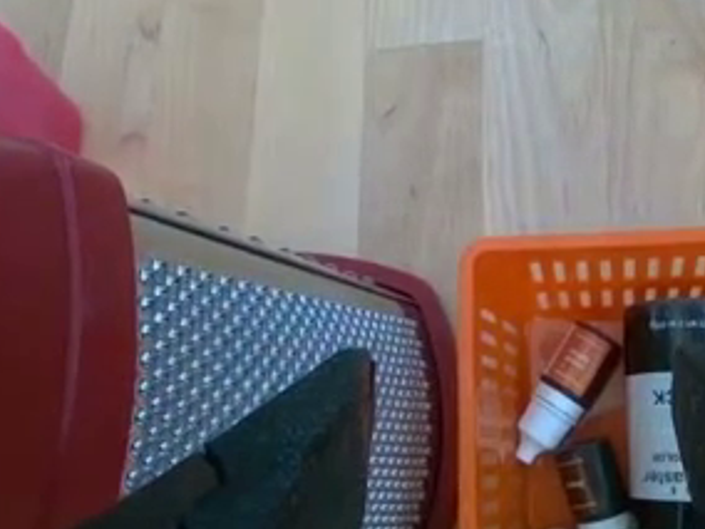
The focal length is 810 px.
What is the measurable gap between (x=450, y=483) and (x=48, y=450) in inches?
7.11

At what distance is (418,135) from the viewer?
1.016ft

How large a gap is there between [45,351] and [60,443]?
12mm

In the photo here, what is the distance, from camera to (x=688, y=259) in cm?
22.5

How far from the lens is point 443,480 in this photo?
0.26 metres

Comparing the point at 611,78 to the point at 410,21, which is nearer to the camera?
the point at 611,78

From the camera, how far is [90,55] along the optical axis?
367 mm

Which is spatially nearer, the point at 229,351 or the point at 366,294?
the point at 229,351

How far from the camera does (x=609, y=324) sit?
0.26 m

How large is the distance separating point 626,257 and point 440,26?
0.14 metres

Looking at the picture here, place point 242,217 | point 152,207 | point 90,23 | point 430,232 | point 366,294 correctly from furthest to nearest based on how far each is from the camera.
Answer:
point 90,23 > point 242,217 > point 430,232 > point 366,294 > point 152,207

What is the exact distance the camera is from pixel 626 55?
291mm

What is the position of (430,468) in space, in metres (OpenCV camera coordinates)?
(0.025, 0.065, 0.256)

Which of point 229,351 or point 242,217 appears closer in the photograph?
point 229,351

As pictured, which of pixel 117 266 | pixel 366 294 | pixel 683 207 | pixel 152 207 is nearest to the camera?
pixel 117 266

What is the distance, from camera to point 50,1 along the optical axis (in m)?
0.38

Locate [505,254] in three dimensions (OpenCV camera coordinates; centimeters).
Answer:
(4.5, -0.3, 23.2)

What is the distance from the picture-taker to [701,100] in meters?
0.28

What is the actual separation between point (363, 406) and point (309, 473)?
0.02 m

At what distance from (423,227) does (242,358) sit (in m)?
0.15

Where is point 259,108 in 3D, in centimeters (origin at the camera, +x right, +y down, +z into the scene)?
(-3.7, -6.4, 33.4)

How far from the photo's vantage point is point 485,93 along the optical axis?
305mm

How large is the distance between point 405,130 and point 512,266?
0.10m
